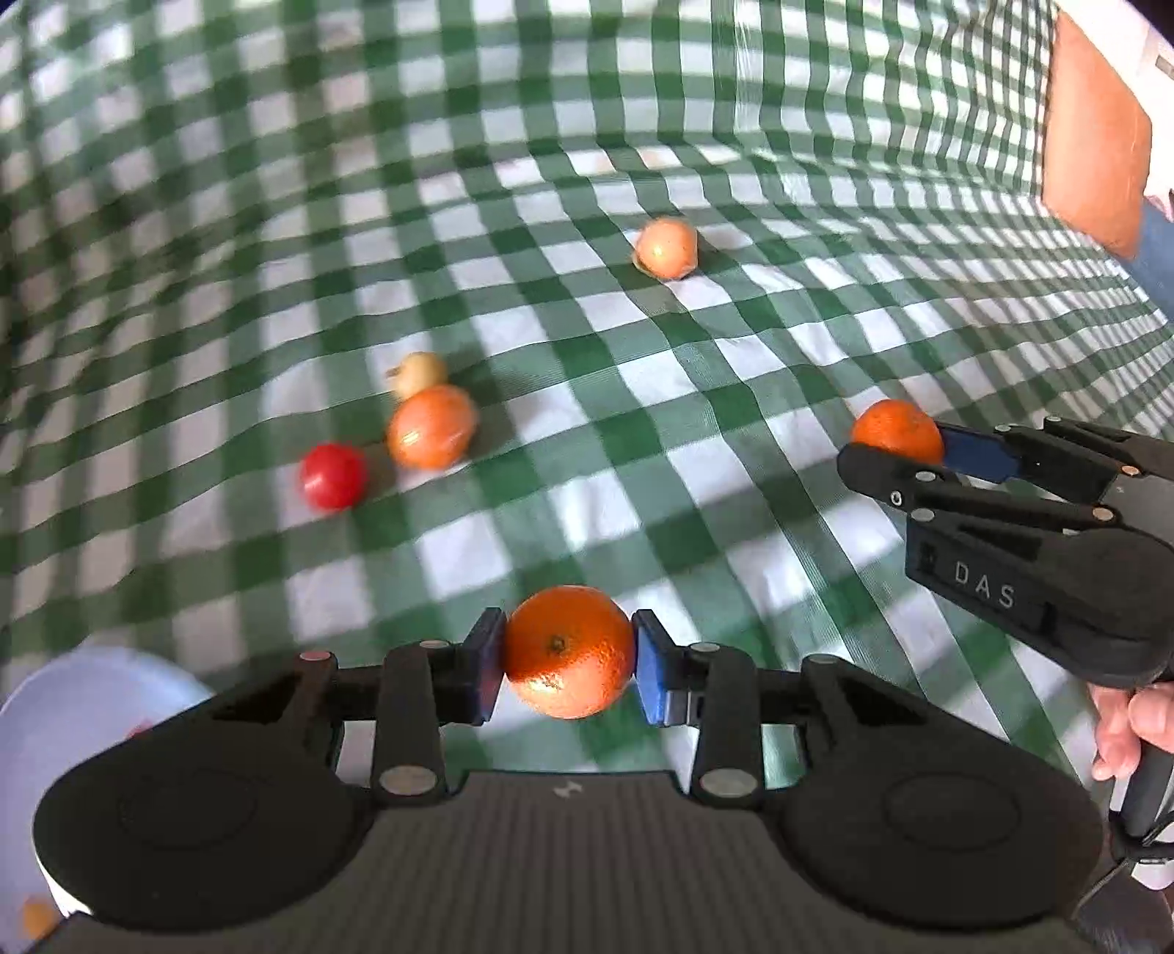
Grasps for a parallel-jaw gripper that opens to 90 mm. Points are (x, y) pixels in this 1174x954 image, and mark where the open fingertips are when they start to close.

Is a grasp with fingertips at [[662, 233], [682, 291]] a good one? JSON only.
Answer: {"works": true}

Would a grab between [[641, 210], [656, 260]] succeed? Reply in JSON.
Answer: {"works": false, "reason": "finger_hits_object"}

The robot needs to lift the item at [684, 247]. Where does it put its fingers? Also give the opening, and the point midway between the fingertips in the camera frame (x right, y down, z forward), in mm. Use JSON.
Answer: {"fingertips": [[603, 253], [716, 258]], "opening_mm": 73, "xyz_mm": [55, -143, 309]}

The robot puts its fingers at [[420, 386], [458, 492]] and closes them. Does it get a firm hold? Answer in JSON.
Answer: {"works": false, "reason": "blocked"}

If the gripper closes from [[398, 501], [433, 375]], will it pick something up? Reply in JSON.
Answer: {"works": false, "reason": "blocked"}

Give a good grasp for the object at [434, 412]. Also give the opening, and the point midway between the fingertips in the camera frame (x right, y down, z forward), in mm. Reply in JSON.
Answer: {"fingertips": [[370, 451], [500, 419]], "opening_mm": 60, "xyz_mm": [-60, -24, 233]}

